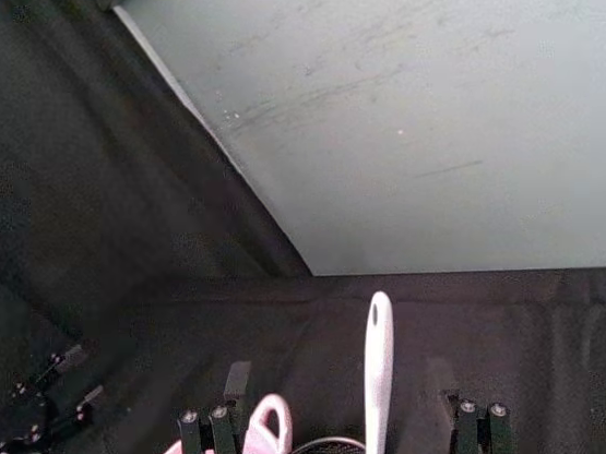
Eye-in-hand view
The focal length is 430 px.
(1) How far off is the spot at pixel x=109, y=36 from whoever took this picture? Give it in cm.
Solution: 83.6 centimetres
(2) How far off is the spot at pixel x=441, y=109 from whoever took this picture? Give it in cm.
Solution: 65.6 centimetres
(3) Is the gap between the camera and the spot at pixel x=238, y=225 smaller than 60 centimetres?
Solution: nope
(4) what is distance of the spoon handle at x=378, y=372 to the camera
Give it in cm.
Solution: 18.3 centimetres
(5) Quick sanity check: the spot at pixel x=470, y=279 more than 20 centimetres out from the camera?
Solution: yep
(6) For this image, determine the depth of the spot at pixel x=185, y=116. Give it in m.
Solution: 0.912 metres
